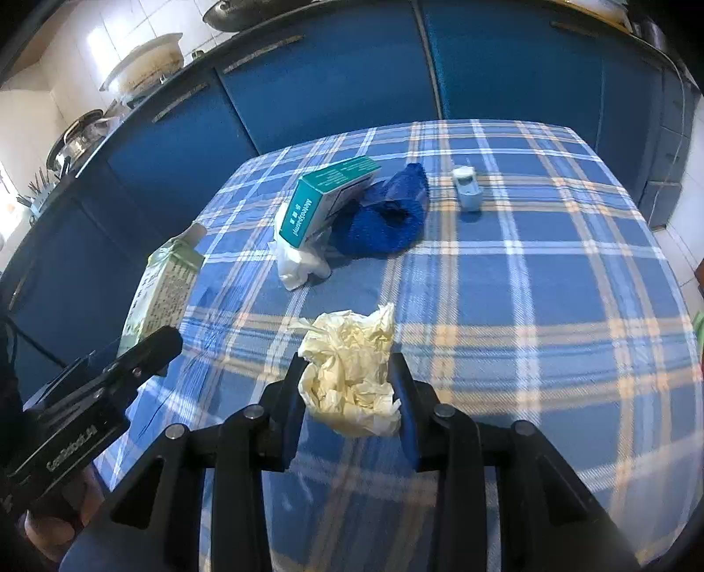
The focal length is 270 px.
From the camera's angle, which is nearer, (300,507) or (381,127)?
(300,507)

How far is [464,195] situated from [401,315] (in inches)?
4.34

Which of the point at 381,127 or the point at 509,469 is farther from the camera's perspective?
the point at 381,127

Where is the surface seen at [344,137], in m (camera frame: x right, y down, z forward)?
(-0.006, -0.233, 0.364)

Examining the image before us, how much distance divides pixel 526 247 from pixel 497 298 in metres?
0.051

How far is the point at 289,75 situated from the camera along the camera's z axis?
0.364 meters

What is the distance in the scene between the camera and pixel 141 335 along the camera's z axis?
11.9cm

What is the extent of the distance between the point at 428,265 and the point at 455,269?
19 millimetres

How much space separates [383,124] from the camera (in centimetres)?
45.3

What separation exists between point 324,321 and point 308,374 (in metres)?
0.024

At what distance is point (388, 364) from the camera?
0.354ft

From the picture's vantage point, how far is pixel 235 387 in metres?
0.165

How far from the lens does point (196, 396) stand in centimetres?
17.0

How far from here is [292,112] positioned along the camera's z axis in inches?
16.73

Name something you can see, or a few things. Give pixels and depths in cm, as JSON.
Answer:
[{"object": "blue plaid tablecloth", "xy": [528, 286], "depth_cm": 14.2}, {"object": "small pale blue bottle", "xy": [467, 188], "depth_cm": 19.3}, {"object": "crumpled cream glove", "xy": [352, 369], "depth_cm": 10.5}, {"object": "dark blue crumpled cloth", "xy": [387, 219], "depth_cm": 18.3}, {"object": "white wad", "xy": [299, 261], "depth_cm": 18.0}]

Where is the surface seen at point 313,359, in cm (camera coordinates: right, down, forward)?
(-1.4, 2.7, 10.6)

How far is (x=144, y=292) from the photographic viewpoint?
0.140m
